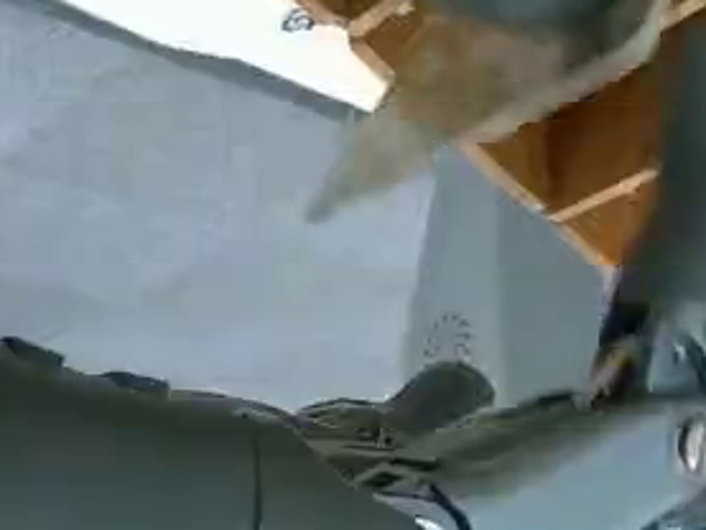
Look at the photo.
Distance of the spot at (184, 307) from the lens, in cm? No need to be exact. About 276 centimetres.
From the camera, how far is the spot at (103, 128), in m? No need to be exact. About 1.93 metres.
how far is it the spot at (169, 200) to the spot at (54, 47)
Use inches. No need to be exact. About 22 inches.
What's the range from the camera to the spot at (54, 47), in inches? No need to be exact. About 67 inches.
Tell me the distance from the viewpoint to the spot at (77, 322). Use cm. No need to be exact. About 283 centimetres.
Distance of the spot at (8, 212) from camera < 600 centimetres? Yes.
